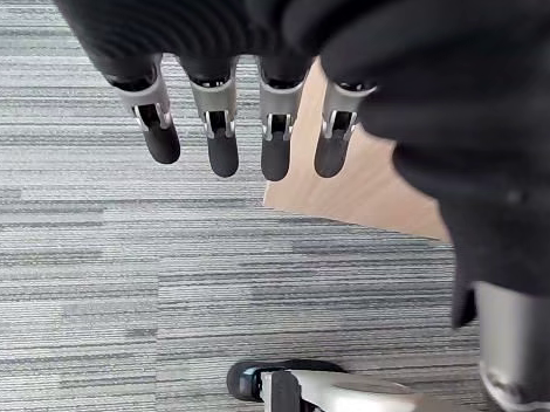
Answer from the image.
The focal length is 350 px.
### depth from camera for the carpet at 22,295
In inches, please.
around 21.2 inches

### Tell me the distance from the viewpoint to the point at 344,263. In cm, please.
around 61.1 centimeters

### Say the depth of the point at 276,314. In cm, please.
around 57.2 centimeters

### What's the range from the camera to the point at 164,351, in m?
around 0.535 meters

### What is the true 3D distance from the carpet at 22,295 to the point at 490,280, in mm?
around 655 millimeters

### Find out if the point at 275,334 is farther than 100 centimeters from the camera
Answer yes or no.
no

